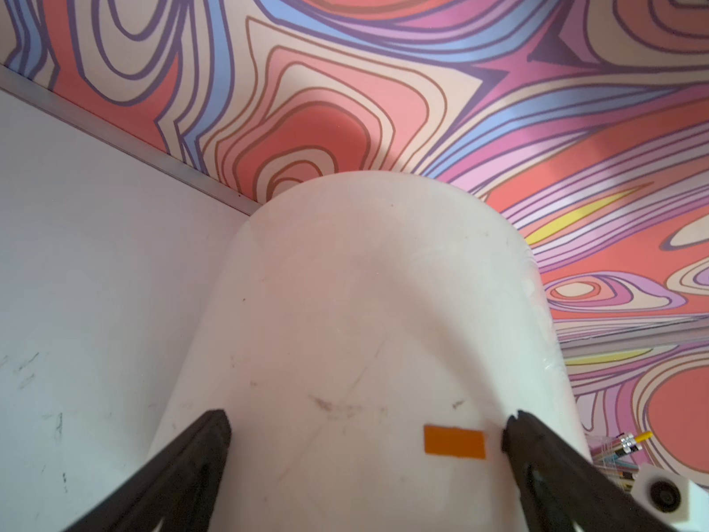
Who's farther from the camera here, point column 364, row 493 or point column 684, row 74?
point column 684, row 74
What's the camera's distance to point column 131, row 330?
247 millimetres
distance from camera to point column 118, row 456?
220 millimetres
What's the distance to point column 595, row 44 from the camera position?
224 millimetres
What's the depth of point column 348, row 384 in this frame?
99 millimetres
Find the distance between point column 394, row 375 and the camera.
99 millimetres
